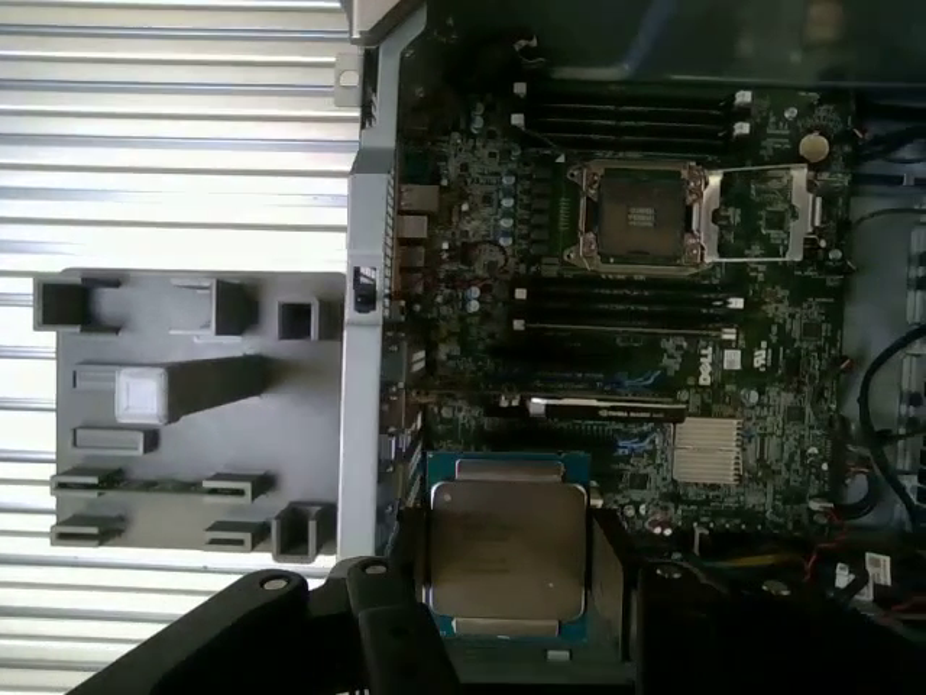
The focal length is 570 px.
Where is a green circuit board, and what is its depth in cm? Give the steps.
Location: (731, 340)
Opposite edges: (409, 307), (840, 312)
Apparent span = sqrt((840 - 409)^2 + (312 - 307)^2) = 431 px
Real span: about 29.7 cm
Distance = focal length * real span / apparent span = 570 * 29.7 / 431 = 39.3 cm
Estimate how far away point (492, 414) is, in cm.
39.3
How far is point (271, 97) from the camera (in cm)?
41.8
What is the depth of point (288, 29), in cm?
41.6
